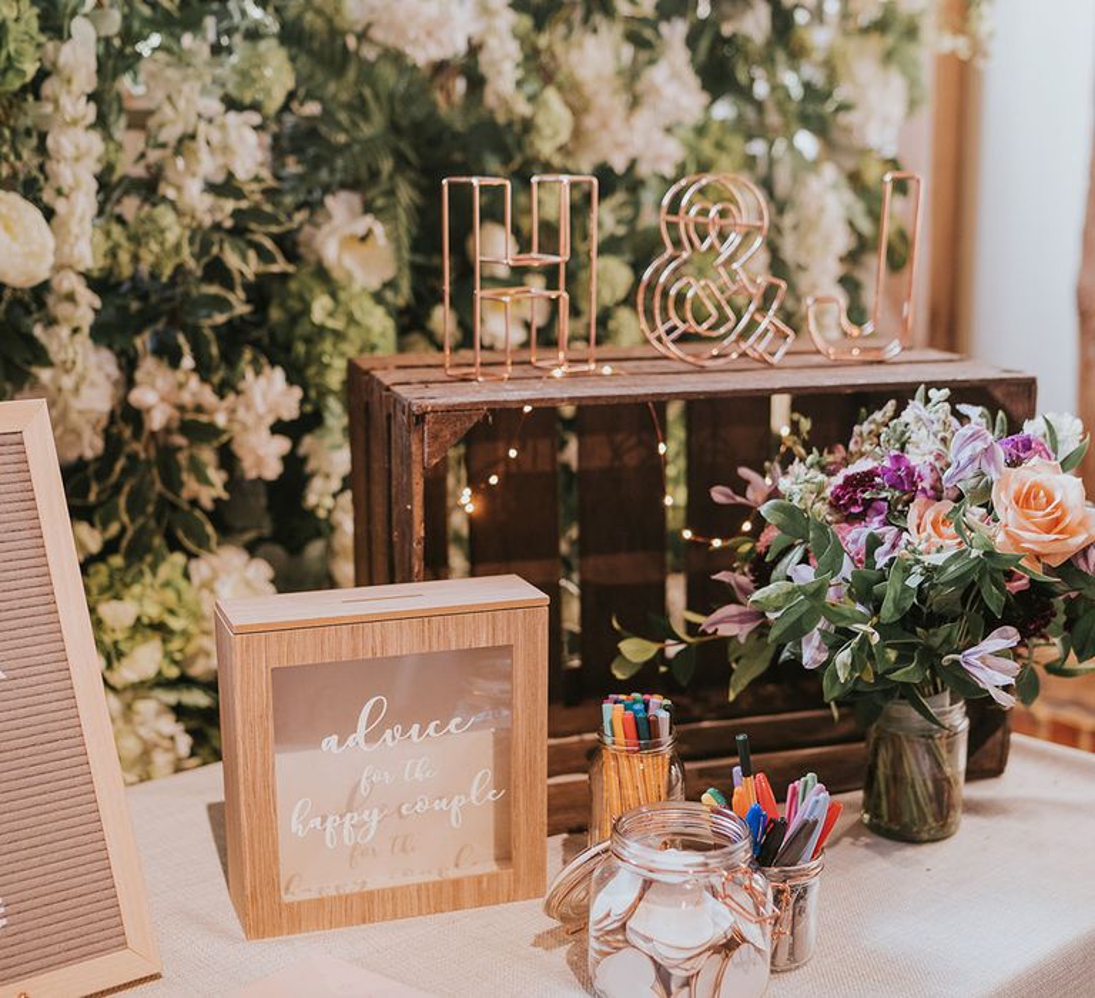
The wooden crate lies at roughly 1.64 m from the camera.
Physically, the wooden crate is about 0.56 m in length.
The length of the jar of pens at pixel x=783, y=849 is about 0.15 m.
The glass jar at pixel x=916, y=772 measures 0.07 m across.
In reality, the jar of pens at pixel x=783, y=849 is 0.05 m wide.
